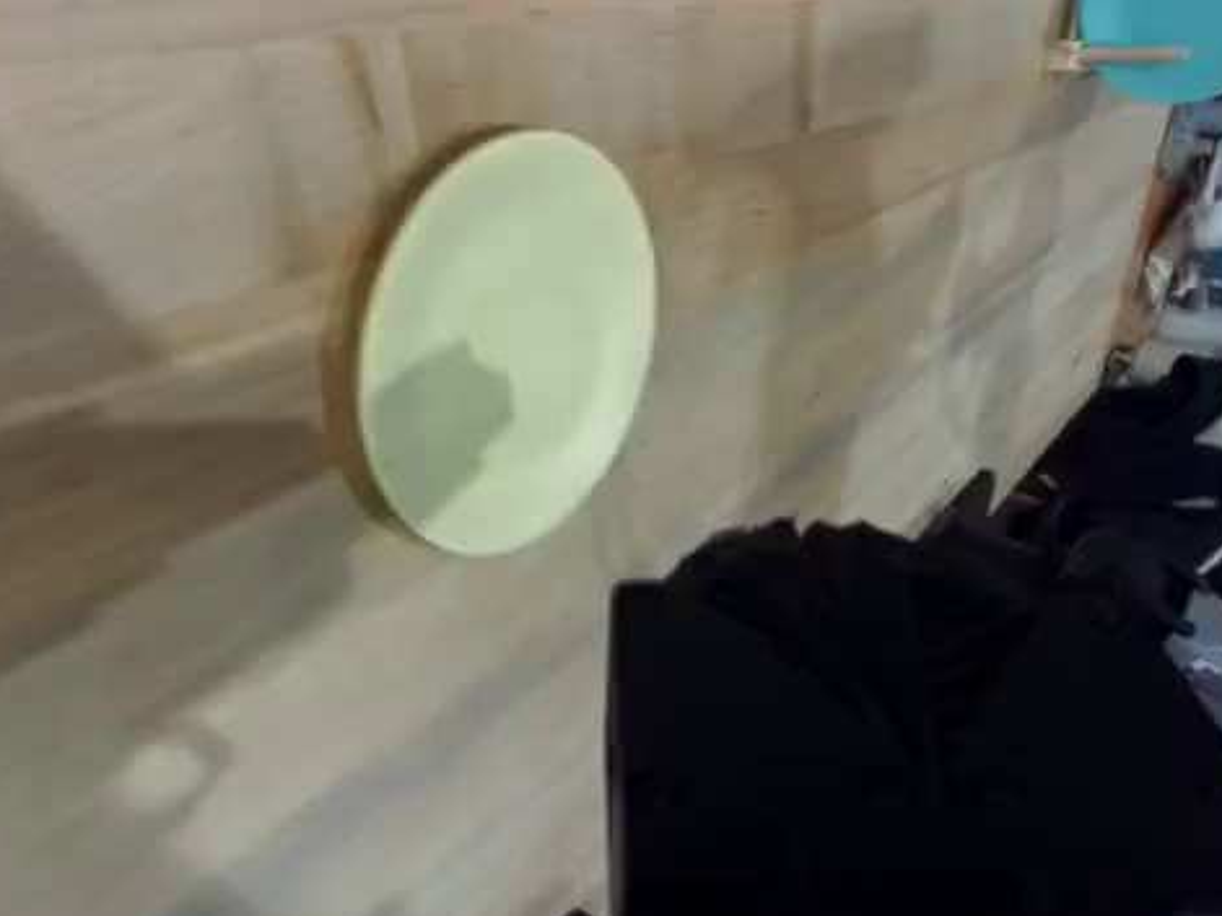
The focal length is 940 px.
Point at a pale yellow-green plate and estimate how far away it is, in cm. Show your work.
Pixel: (507, 330)
Opposite edges: (453, 551), (558, 133)
Apparent size = √((558 − 453)² + (551 − 133)²) = 431 px
True size ≈ 11.4 cm
Depth = focal length × true size / apparent size = 940 × 11.4 / 431 = 24.9 cm
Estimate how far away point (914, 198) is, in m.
0.464
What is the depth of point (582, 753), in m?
0.361
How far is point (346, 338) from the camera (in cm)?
21.8
